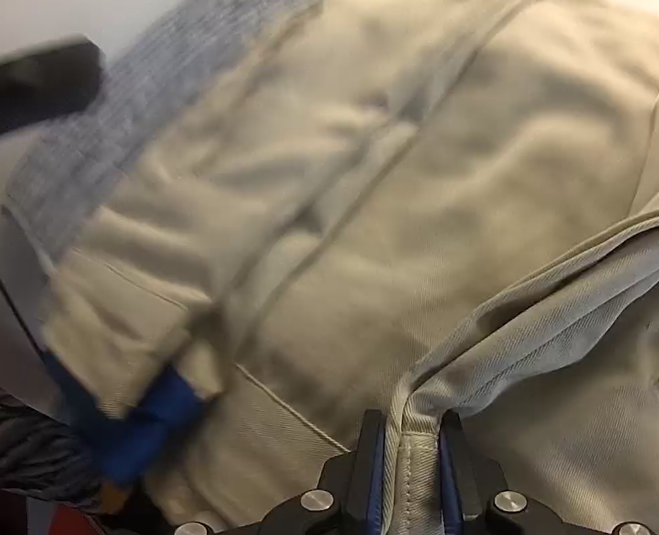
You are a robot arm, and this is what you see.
How far off is the cream jacket seen at x=468, y=172 from the blue cuff seen at x=160, y=412? -> roughly 16.6 centimeters
Estimate how far from the lens the cream jacket seen at x=468, y=172 is. -> roughly 16.9 centimeters
At what distance from the camera does the blue cuff seen at x=160, y=412 appear? -> roughly 15.1 centimeters
Guess how far the surface at x=330, y=157 is from the lens. -> roughly 19.8 centimeters
